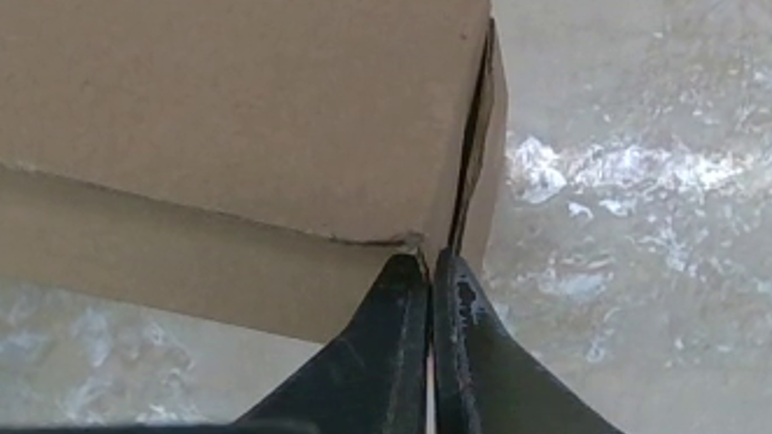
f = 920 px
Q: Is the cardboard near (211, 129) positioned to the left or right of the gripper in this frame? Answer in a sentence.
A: To reach the cardboard near (211, 129), the hand has to go left.
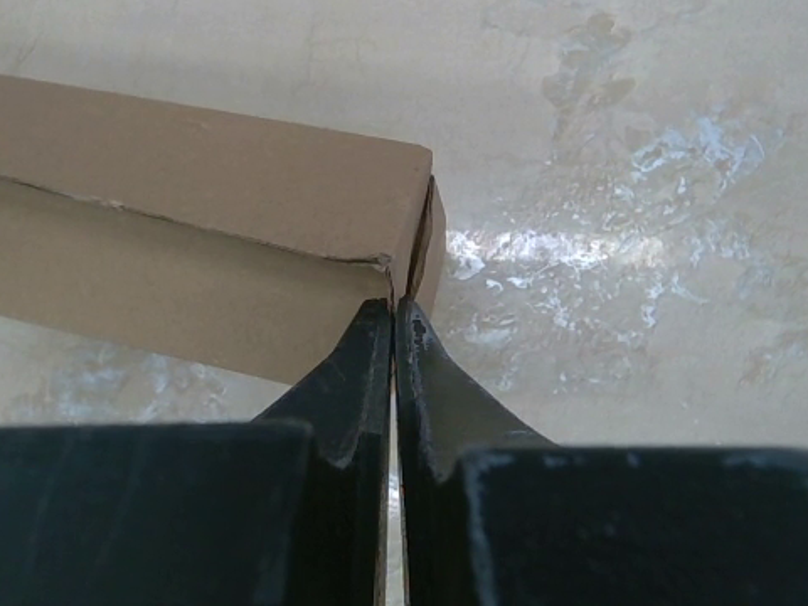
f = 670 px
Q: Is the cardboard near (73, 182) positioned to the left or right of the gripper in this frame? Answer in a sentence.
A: To reach the cardboard near (73, 182), the hand has to go left.
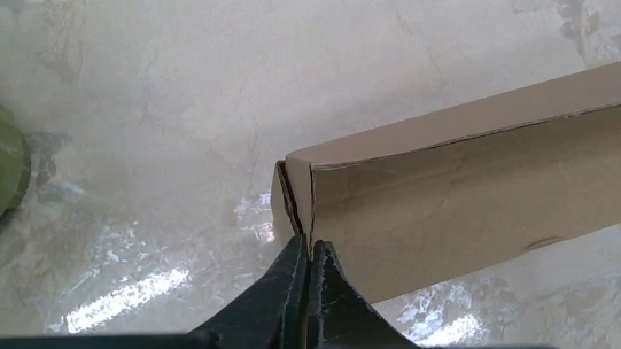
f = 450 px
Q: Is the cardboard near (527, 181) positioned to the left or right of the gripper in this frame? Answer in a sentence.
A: To reach the cardboard near (527, 181), the hand has to go right.
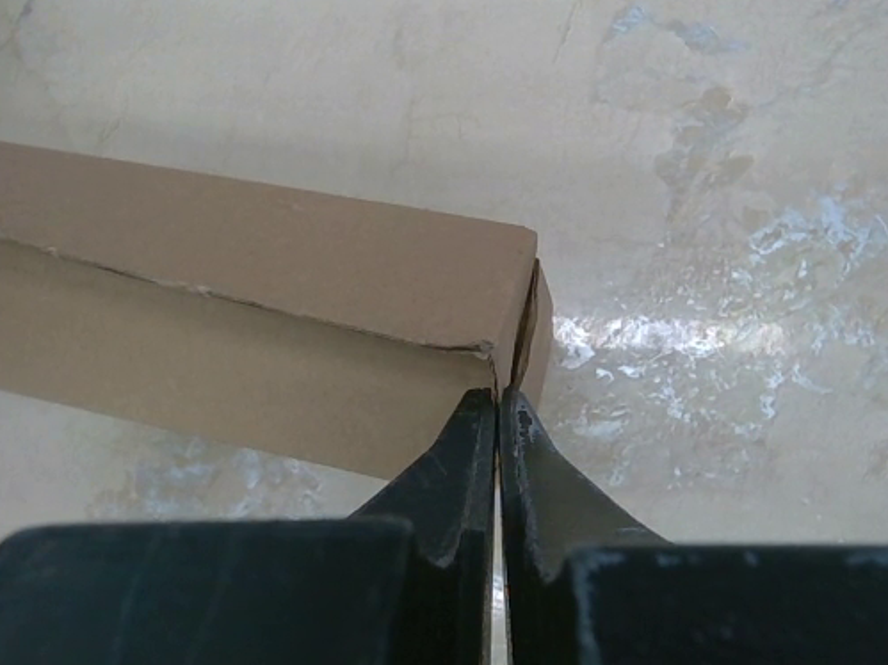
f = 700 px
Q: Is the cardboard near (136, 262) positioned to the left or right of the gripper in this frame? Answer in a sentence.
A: To reach the cardboard near (136, 262), the hand has to go left.
